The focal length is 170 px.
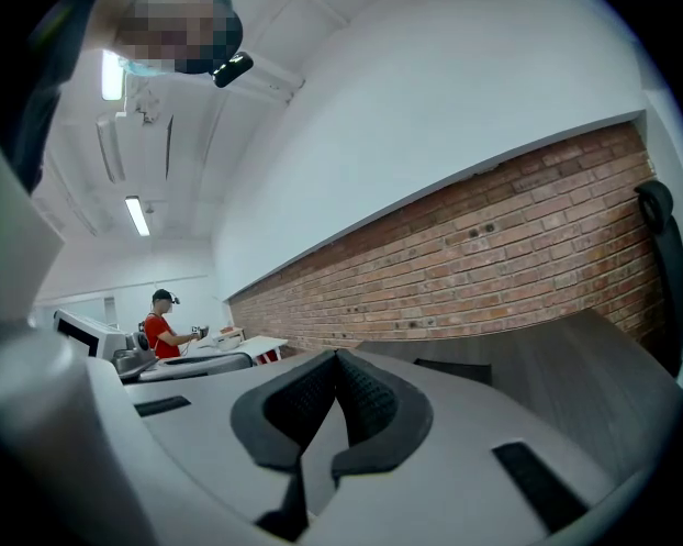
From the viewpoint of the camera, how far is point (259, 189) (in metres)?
1.43

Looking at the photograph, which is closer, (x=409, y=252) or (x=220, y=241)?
(x=409, y=252)

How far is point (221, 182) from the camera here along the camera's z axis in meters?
2.10

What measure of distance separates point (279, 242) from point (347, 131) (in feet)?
3.03

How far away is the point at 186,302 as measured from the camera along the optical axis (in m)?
2.73

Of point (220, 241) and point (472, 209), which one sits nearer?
point (472, 209)

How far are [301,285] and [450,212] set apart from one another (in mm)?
1168

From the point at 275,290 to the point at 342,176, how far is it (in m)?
1.34

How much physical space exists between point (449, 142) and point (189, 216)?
13.494ft

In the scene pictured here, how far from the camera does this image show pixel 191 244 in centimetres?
305.8

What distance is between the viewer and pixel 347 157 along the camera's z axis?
759mm

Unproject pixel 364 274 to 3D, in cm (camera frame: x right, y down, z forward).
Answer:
(13.2, 0.7, 96.7)

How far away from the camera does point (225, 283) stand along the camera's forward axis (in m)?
2.75

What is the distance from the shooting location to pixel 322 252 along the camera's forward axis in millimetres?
1168

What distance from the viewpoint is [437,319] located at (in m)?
0.72

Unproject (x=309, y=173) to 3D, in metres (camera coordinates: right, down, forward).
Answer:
(-0.207, -0.644, 0.955)

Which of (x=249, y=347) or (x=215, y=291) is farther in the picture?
(x=215, y=291)
